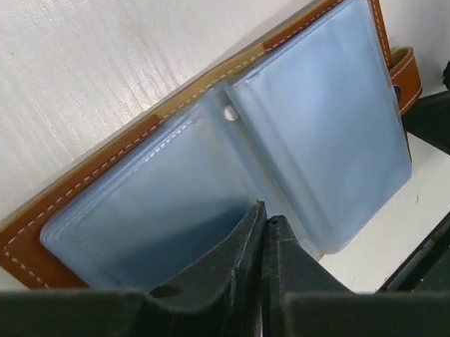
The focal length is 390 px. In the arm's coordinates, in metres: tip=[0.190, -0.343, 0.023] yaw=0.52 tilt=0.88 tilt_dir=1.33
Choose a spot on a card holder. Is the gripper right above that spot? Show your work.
Card holder: at (289, 126)
Spot straight below the gripper: (250, 217)
Error right in the picture ≈ 0.008 m
Error up in the picture ≈ 0.038 m
Picture right, in the arm's axes = (cos(yaw), sin(yaw)) = (cos(0.52), sin(0.52)) = (0.868, 0.497)
Picture up, in the arm's axes = (-sin(yaw), cos(yaw)) = (-0.497, 0.868)
Move = error right × picture right + error up × picture up = 0.008 × (0.868, 0.497) + 0.038 × (-0.497, 0.868) = (-0.012, 0.037) m
New position = tip + move = (0.190, -0.343) + (-0.012, 0.037) = (0.178, -0.306) m
Distance to move = √((-0.012)² + 0.037²) = 0.039 m
Lined up (within 0.02 m)? 0.039 ≥ 0.02, so no
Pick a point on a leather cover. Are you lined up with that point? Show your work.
Leather cover: at (16, 249)
Spot straight below the gripper: (250, 217)
Error right in the picture ≈ -0.078 m
Error up in the picture ≈ 0.012 m, after correcting for the viewing angle (in raw pixels, the point is below the landing spot)
Picture right, in the arm's axes = (cos(yaw), sin(yaw)) = (cos(0.52), sin(0.52)) = (0.868, 0.497)
Picture up, in the arm's axes = (-sin(yaw), cos(yaw)) = (-0.497, 0.868)
Move = error right × picture right + error up × picture up = -0.078 × (0.868, 0.497) + 0.012 × (-0.497, 0.868) = (-0.074, -0.028) m
New position = tip + move = (0.190, -0.343) + (-0.074, -0.028) = (0.116, -0.371) m
Distance to move = √((-0.074)² + (-0.028)²) = 0.079 m
Lined up (within 0.02 m)? 0.079 ≥ 0.02, so no
